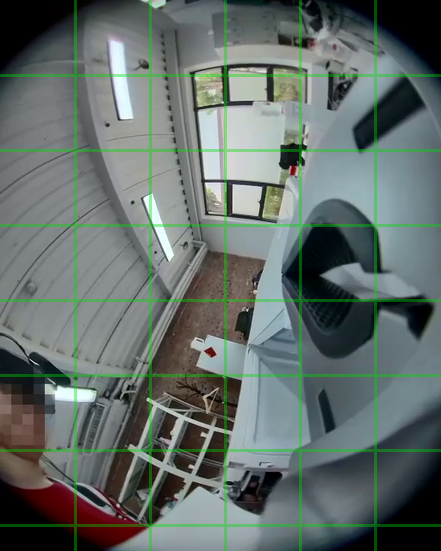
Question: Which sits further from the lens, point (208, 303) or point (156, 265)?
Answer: point (208, 303)

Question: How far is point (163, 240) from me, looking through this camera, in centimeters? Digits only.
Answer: 195

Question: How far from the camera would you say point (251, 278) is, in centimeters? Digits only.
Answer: 329

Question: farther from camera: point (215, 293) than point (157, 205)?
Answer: Yes.

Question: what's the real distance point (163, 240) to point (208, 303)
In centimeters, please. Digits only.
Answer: 169

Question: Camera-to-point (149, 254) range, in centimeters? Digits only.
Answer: 195

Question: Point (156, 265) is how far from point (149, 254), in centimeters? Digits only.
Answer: 28

